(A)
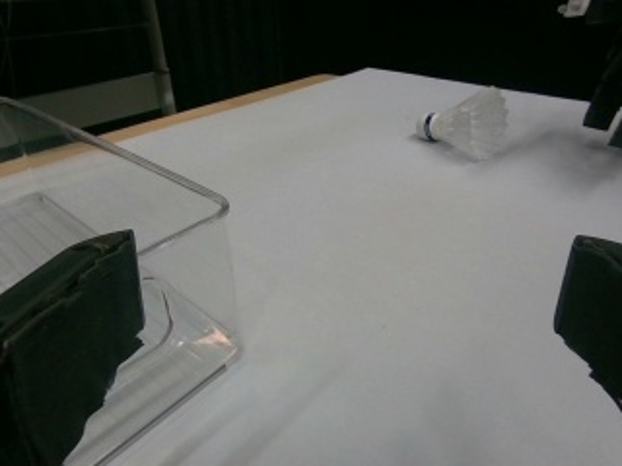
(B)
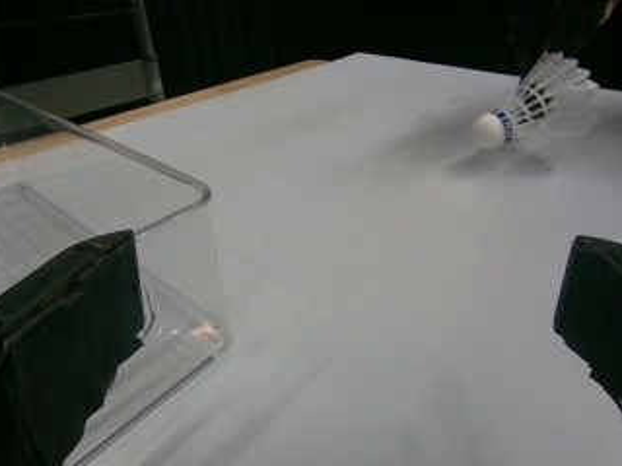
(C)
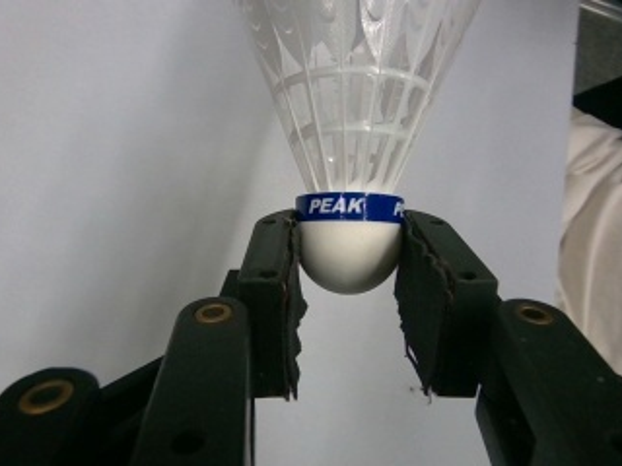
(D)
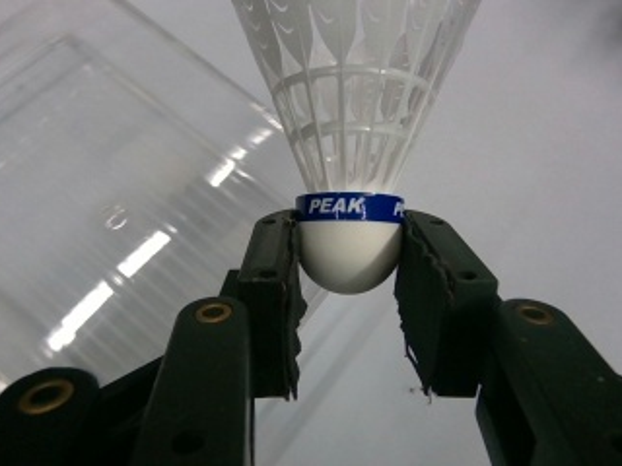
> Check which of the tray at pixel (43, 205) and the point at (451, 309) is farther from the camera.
The tray at pixel (43, 205)
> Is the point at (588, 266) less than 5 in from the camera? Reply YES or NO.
NO
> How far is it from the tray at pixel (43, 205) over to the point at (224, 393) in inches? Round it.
About 10 in
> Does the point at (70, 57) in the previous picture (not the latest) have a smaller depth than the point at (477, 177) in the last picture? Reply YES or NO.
YES
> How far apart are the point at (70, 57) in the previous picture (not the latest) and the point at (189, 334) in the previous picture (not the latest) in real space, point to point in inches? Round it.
About 10 in
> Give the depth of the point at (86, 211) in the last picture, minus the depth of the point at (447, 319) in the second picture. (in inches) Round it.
2 in
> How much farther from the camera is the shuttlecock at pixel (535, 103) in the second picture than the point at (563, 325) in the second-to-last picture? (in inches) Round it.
10 in
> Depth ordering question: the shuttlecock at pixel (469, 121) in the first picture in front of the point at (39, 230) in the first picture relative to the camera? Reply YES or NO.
NO
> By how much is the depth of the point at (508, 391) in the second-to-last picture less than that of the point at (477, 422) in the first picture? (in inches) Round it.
4 in
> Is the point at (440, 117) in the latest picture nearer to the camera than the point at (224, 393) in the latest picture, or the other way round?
The point at (224, 393) in the latest picture
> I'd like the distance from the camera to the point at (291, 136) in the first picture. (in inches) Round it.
About 17 in
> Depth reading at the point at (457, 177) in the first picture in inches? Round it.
About 14 in
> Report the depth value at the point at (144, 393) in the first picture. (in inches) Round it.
About 6 in
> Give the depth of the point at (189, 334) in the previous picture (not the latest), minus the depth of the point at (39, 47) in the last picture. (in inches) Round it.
-9 in
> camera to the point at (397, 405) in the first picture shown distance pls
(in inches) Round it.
About 7 in
